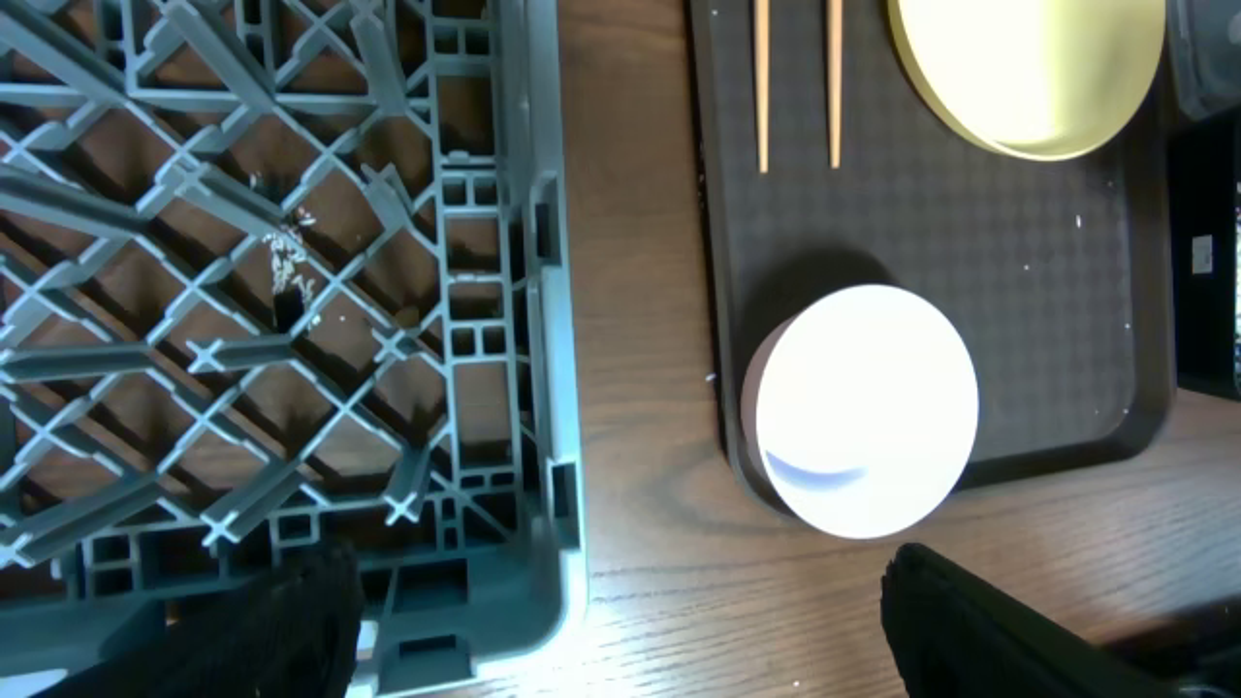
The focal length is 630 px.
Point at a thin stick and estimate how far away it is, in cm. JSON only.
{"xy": [761, 41], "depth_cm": 32.2}
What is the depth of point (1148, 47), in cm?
36.8
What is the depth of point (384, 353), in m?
0.278
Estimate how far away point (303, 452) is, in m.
0.269
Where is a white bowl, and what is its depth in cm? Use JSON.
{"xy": [859, 388], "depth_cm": 33.9}
